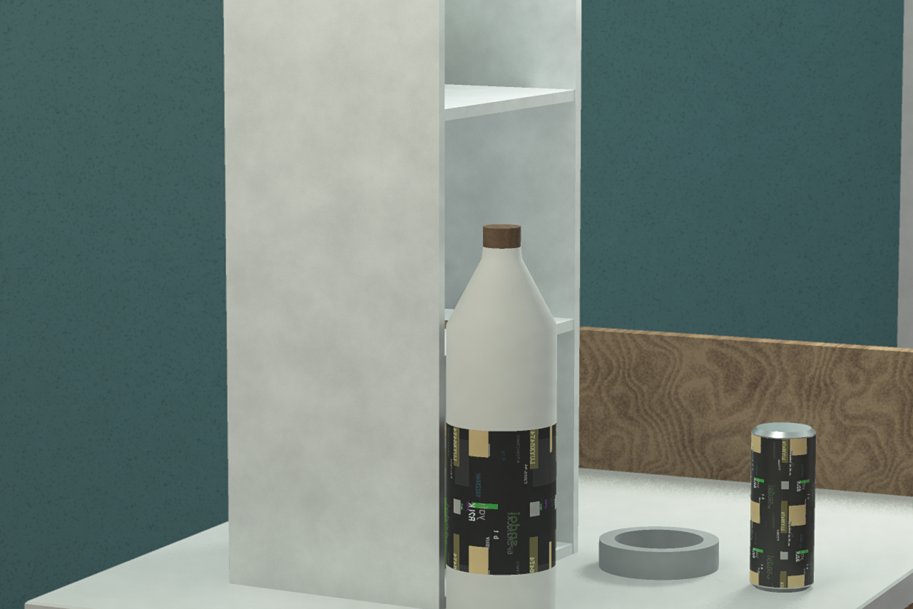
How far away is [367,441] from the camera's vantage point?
260.5 centimetres

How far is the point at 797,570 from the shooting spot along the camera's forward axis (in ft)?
8.698

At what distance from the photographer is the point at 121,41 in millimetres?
5368

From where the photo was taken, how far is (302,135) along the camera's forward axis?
259.8 cm

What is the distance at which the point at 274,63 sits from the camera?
260.3 centimetres

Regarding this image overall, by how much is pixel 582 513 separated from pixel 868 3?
2885 millimetres

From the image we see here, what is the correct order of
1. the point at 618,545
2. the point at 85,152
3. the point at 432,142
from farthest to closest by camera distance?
the point at 85,152 > the point at 618,545 > the point at 432,142

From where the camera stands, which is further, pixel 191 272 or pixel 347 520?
pixel 191 272

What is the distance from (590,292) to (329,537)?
302.8cm

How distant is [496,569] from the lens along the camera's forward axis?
2540 mm

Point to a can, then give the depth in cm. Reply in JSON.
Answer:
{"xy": [782, 507], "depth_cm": 264.2}

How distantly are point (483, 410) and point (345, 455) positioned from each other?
5.86 inches

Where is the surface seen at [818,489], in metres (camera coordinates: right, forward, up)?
(0.345, 3.078, -0.176)

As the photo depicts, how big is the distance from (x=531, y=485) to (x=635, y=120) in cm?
312.1

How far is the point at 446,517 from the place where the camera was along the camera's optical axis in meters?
2.576

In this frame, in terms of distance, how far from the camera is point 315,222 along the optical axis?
2603 mm

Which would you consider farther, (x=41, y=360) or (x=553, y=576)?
(x=41, y=360)

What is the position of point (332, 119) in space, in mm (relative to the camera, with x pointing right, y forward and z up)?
(-100, 2583, 148)
